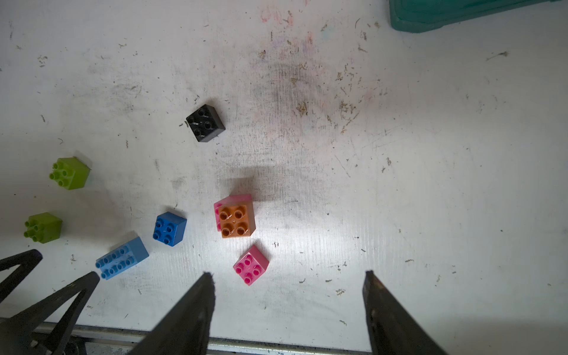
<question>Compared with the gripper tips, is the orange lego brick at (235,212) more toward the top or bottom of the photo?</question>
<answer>Top</answer>
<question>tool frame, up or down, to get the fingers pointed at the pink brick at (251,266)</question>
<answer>Down</answer>
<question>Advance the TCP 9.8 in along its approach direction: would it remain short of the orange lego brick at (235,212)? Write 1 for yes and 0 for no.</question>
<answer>0</answer>
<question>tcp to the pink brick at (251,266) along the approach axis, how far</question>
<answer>113 mm</answer>
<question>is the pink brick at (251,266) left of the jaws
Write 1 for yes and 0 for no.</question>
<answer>1</answer>
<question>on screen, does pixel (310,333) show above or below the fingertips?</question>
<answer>Below</answer>
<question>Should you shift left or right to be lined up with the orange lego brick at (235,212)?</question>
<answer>Left</answer>
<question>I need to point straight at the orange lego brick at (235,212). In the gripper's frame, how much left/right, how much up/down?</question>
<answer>Left 56 mm, down 36 mm</answer>
